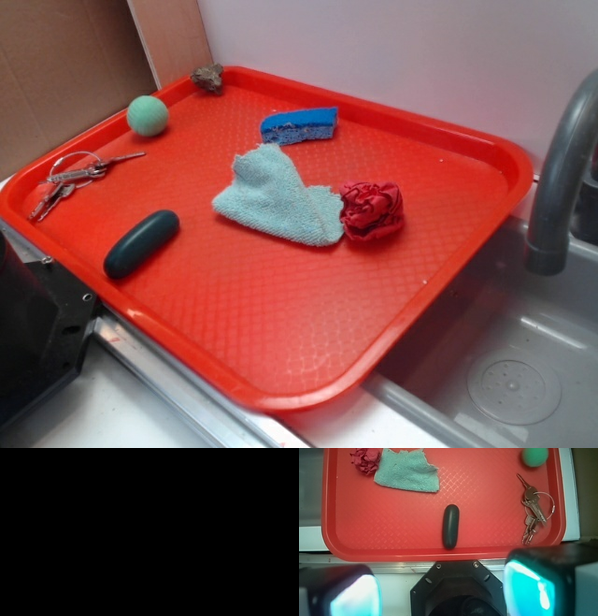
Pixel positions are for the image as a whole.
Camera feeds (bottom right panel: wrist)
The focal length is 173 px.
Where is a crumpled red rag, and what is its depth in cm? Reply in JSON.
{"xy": [364, 459], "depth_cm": 29.8}
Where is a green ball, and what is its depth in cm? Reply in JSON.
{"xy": [535, 454], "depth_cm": 29.2}
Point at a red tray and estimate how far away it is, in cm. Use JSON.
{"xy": [389, 550], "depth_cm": 30.1}
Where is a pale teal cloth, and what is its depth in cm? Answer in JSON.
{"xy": [407, 471], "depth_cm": 30.4}
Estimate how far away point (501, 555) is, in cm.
29.1
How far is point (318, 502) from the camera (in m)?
0.314
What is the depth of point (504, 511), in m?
0.310
